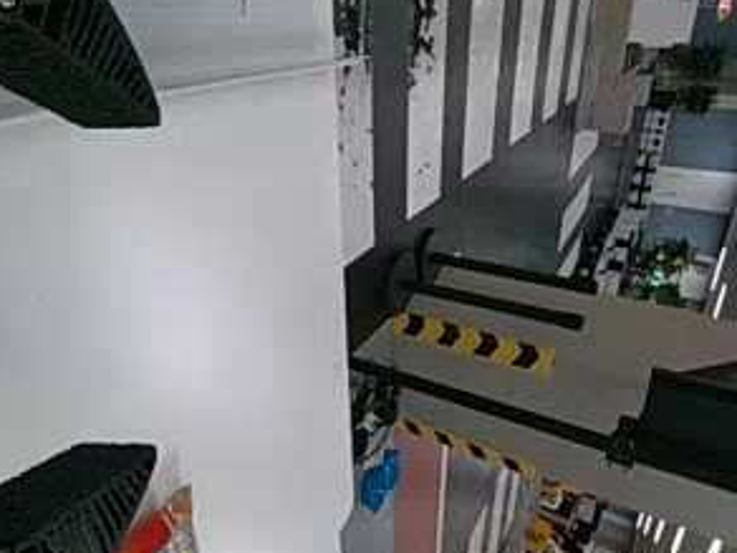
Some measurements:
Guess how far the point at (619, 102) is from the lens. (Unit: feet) 19.9 ft
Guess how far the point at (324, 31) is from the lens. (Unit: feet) 1.9 ft
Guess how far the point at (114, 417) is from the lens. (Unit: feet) 1.4 ft
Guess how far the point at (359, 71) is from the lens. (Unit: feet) 6.7 ft
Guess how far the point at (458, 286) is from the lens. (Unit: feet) 10.9 ft
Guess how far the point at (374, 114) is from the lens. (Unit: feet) 7.3 ft
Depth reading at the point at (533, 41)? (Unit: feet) 13.0 ft
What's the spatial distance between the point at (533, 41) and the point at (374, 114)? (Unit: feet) 7.7 ft
